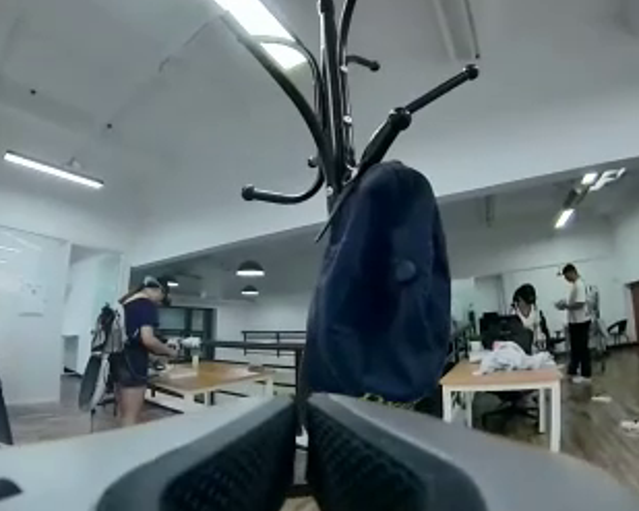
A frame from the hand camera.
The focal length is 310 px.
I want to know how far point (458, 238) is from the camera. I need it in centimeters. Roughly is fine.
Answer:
Roughly 515 cm.
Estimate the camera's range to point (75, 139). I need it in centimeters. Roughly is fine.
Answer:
Roughly 338 cm.
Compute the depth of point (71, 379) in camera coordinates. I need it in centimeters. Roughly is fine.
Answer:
Roughly 432 cm.
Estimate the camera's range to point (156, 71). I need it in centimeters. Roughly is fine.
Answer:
Roughly 254 cm.
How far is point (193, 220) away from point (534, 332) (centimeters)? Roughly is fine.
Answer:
Roughly 412 cm.
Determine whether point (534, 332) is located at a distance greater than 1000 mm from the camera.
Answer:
Yep.
